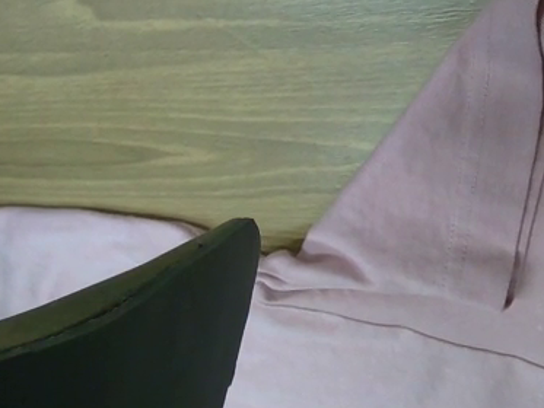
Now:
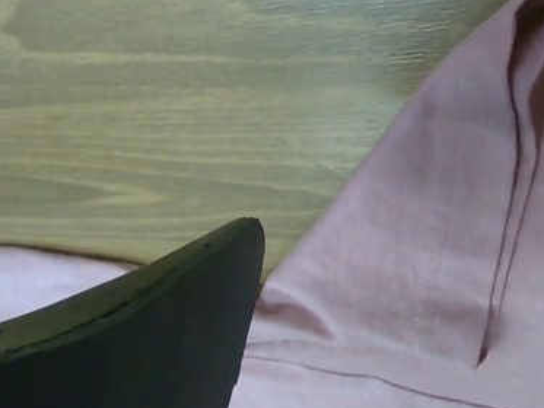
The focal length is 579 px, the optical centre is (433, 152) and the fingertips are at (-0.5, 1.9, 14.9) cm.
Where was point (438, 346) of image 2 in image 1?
[468, 289]
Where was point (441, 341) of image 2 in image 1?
[470, 284]
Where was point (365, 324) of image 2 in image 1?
[400, 269]
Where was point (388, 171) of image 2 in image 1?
[424, 123]
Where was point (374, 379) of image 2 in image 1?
[405, 329]
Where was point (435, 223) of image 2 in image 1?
[466, 171]
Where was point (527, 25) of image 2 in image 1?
out of view
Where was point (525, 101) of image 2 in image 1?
out of view
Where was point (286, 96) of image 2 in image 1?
[333, 56]
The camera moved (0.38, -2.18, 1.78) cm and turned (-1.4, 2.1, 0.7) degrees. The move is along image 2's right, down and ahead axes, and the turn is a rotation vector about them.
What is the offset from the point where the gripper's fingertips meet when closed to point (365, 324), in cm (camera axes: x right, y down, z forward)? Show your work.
In image 1: (400, 269)
Lens distortion: small
With the camera's turn undone = (400, 269) rotated by (1.4, -2.1, -0.7) degrees = (380, 255)
Parallax in y = 255 - 324 = -69 px
Pixels from centre = 255 - 152 = 103 px
Depth = (focal length · move down - pixels from centre · move ahead) / parallax = (579 · (-2.18) - 103 · 1.78) / (-69) = (-1262.22 - 183.34) / (-69) = -1445.56 / (-69) = 21.0 cm
Right of the camera = (x - centre x) · depth / focal length = (365 - 433) · 21.0 / 579 = -2.5 cm
Down from the camera = (y - centre y) · depth / focal length = (324 - 152) · 21.0 / 579 = 6.2 cm
From the fingertips = (right, down, depth) - fingertips = (-2.5, 6.2, 21.0) - (-0.5, 1.9, 14.9) = (-2.0, 4.3, 6.1) cm
Between the fingers? no
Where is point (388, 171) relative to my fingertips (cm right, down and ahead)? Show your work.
In image 1: (424, 123)
Lens distortion: small
With the camera's turn undone = (424, 123) rotated by (1.4, -2.1, -0.7) degrees = (402, 109)
Parallax in y = 109 - 171 = -62 px
Pixels from centre = 109 - 152 = -43 px
Depth = (focal length · move down - pixels from centre · move ahead) / parallax = (579 · (-2.18) - (-43) · 1.78) / (-62) = (-1262.22 - (-76.54)) / (-62) = -1185.68 / (-62) = 19.1 cm
Right of the camera = (x - centre x) · depth / focal length = (388 - 433) · 19.1 / 579 = -1.5 cm
Down from the camera = (y - centre y) · depth / focal length = (171 - 152) · 19.1 / 579 = 0.6 cm
From the fingertips = (right, down, depth) - fingertips = (-1.5, 0.6, 19.1) - (-0.5, 1.9, 14.9) = (-1.0, -1.3, 4.2) cm
Between the fingers? no
